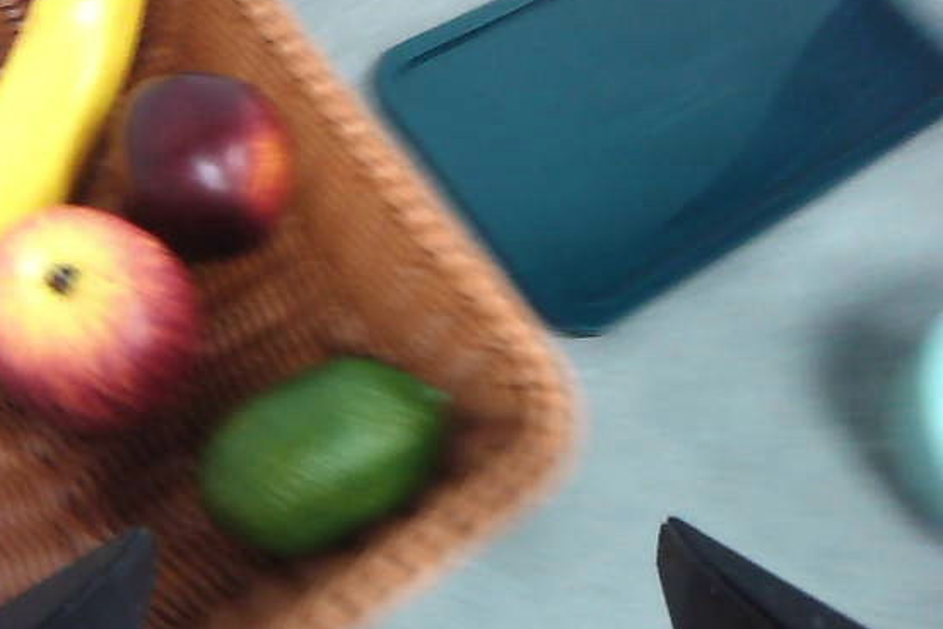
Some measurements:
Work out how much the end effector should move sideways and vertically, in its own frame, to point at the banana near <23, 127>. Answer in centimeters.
Left: 14.8cm / up: 4.9cm

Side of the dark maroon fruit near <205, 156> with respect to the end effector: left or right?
Left

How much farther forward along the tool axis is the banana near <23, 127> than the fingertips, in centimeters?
Around 20.3cm

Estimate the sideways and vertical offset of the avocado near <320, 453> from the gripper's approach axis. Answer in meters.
Left: 0.029m / down: 0.043m

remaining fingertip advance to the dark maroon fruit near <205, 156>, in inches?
Around 7.2in

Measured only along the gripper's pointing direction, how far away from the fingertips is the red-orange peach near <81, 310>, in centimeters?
Around 13.0cm

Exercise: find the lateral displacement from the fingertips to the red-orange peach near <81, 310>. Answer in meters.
Left: 0.104m

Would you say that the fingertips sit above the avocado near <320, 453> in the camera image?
No

